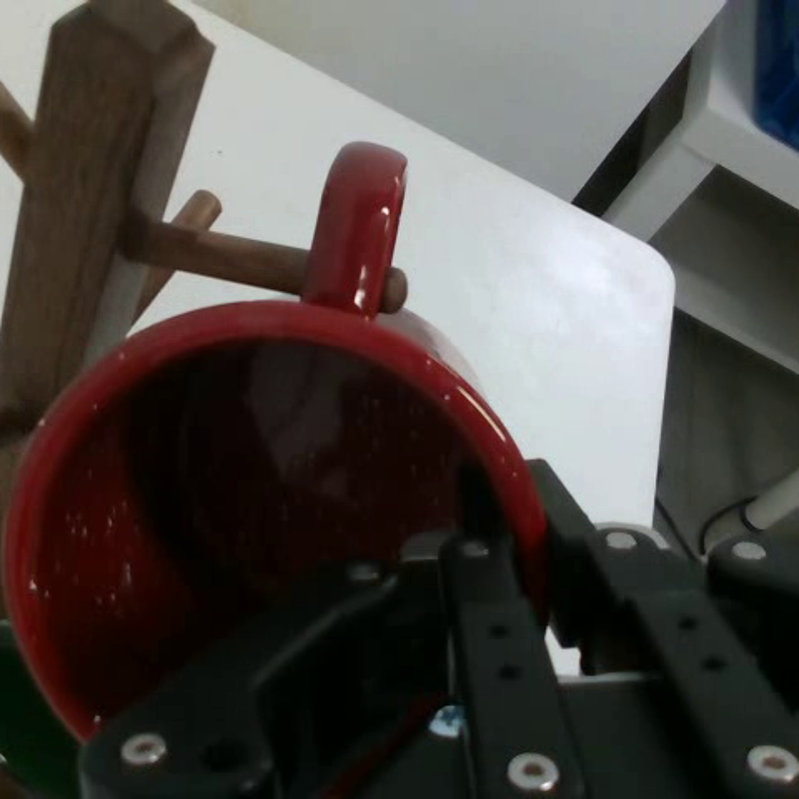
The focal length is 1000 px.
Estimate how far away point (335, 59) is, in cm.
107.0
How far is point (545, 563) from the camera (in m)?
0.169
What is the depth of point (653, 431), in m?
0.630
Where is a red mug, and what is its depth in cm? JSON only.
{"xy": [250, 445], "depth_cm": 23.6}
